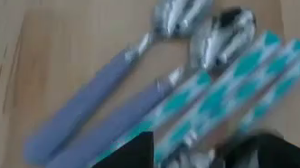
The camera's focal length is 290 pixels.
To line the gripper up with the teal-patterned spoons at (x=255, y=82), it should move 36 millimeters to the right and 0 millimeters up.
